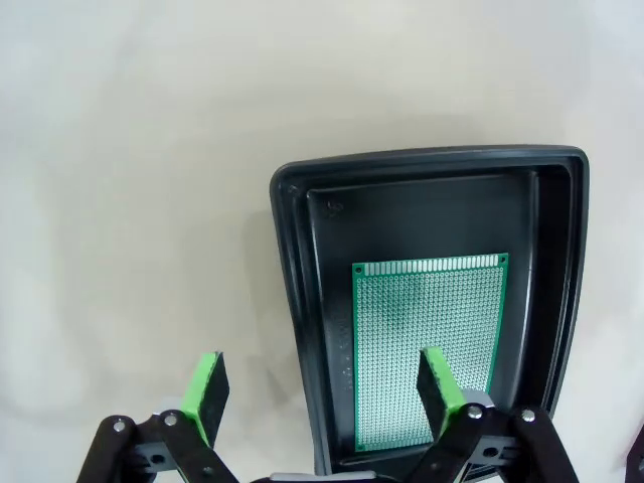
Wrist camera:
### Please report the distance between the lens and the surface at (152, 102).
It's 14.3 cm away.

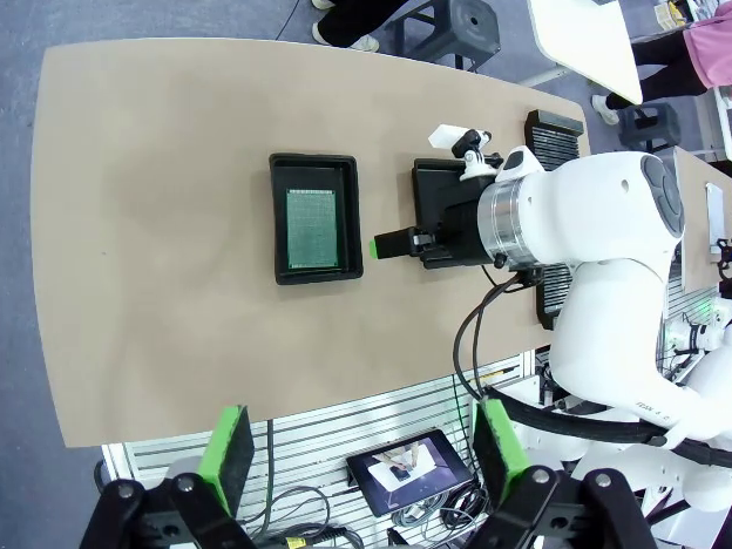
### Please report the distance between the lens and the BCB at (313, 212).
It's 64.2 cm away.

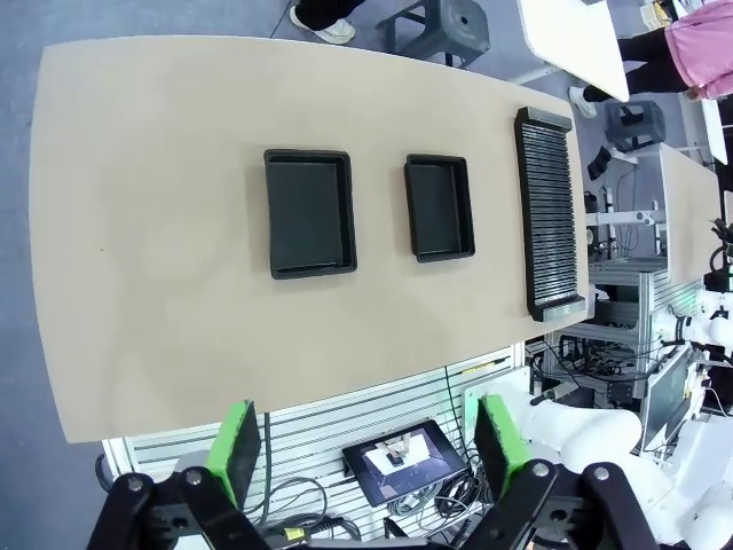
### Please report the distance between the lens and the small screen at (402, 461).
It's 83.3 cm away.

